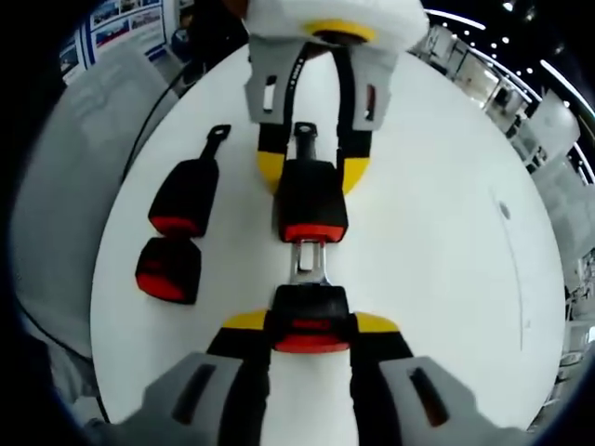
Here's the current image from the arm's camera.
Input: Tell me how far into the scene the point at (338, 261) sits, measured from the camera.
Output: 15.5 cm
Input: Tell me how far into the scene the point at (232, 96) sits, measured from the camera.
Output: 25.8 cm
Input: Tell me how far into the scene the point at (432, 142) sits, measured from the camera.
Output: 26.0 cm
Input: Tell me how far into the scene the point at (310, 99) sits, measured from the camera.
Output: 26.5 cm
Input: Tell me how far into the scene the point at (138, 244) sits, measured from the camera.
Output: 14.0 cm
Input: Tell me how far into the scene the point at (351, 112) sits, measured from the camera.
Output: 11.4 cm
